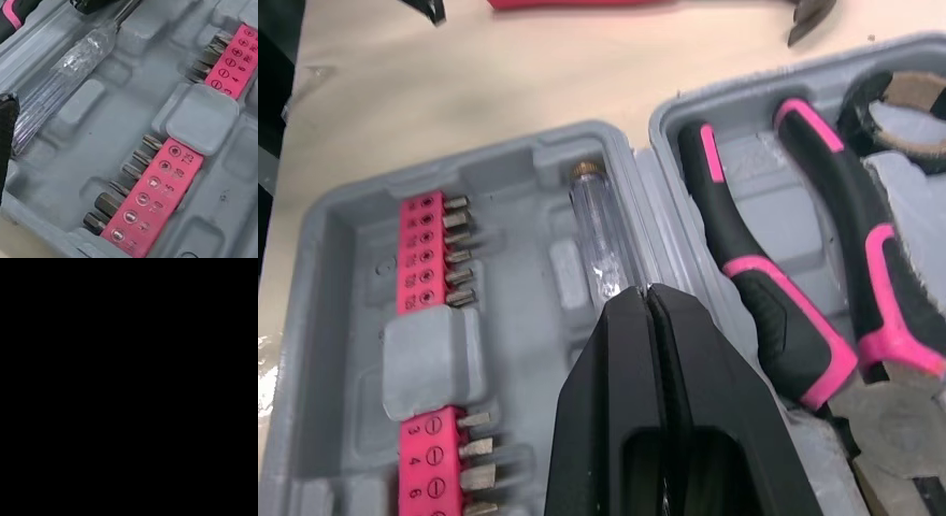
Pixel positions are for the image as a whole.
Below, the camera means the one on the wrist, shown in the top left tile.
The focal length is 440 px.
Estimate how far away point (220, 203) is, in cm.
16.3
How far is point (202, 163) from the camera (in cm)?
17.0
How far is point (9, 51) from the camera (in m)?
0.191
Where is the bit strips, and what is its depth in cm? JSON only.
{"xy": [152, 195], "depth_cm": 16.0}
